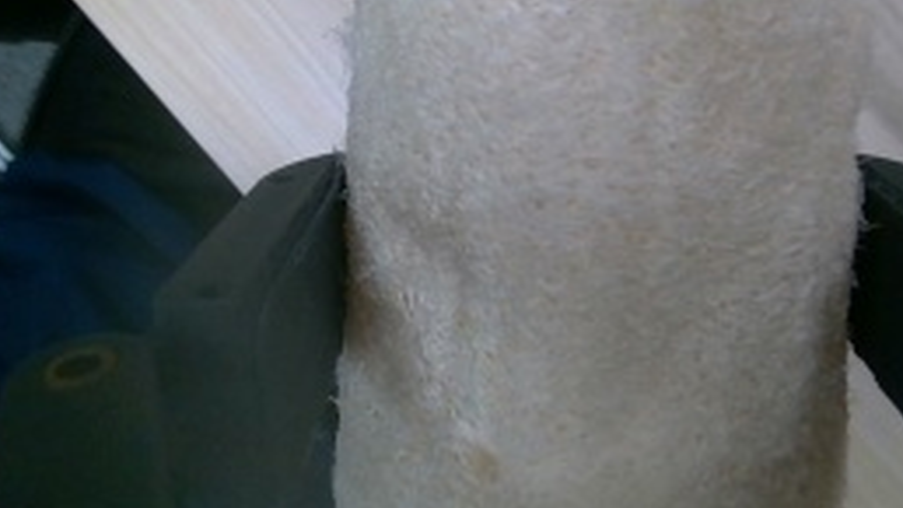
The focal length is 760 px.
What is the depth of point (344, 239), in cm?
9.1
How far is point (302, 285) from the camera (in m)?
0.078
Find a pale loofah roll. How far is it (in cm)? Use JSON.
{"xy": [596, 246], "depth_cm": 7.7}
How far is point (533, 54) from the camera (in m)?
0.075
